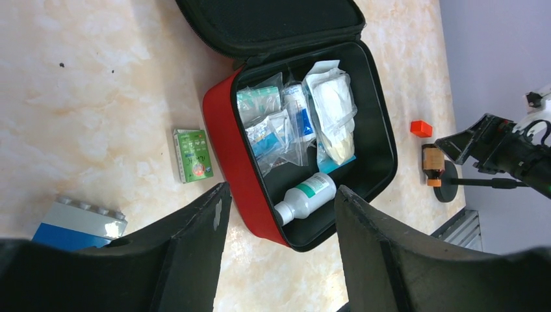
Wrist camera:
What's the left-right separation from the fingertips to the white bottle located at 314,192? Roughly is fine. 2 in to the right
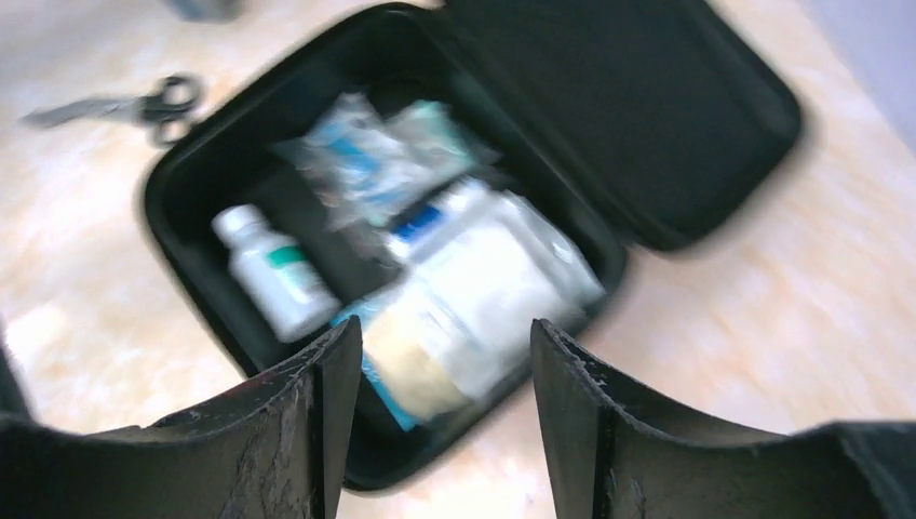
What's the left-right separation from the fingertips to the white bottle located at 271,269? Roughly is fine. 5 in to the left
